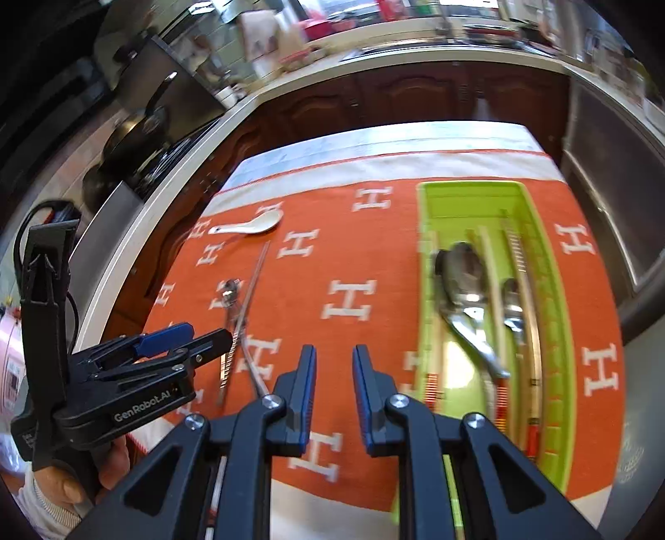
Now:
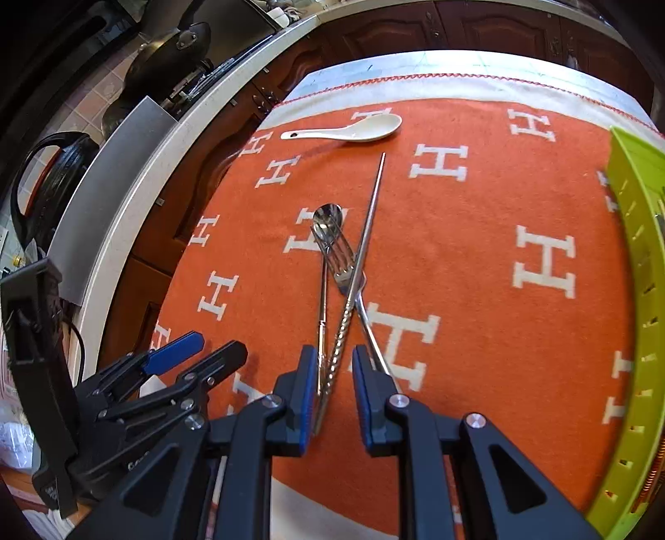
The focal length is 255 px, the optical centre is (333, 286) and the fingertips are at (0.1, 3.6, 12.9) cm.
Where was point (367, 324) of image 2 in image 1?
[245, 347]
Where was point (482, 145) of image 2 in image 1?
[329, 225]
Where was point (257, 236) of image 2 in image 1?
[195, 299]
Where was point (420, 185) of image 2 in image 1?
[282, 262]
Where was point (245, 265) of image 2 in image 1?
[188, 317]
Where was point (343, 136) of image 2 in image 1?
[246, 230]
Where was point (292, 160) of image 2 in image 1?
[219, 245]
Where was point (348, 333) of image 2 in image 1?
[234, 354]
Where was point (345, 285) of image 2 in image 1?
[235, 325]
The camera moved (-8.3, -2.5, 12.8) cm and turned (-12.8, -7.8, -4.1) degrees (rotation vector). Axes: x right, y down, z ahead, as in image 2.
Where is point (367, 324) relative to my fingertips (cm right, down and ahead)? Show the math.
Match in image 1: (245, 347)
Lens distortion: too large to triangulate
Estimated depth ≈ 15.6 cm
Right of the camera = (x - centre x) * depth / focal length = (367 - 333) * 15.6 / 255 = 2.1 cm
Down from the camera = (y - centre y) * depth / focal length = (324 - 286) * 15.6 / 255 = 2.3 cm
Offset = (right, down, depth) - fingertips = (2.1, 2.3, 15.6) - (0.1, 3.6, 12.9) = (2.0, -1.3, 2.7) cm
Would the fingertips close on that exact spot? no
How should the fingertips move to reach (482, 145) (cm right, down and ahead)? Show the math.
Match in image 1: (329, 225)
Lens distortion: too large to triangulate
Estimated depth ≈ 16.4 cm
Right of the camera ≈ 12.6 cm
Down from the camera ≈ -11.9 cm
Offset = (right, down, depth) - fingertips = (12.6, -11.9, 16.4) - (0.1, 3.6, 12.9) = (12.5, -15.5, 3.5) cm
Would the fingertips close on that exact spot? no
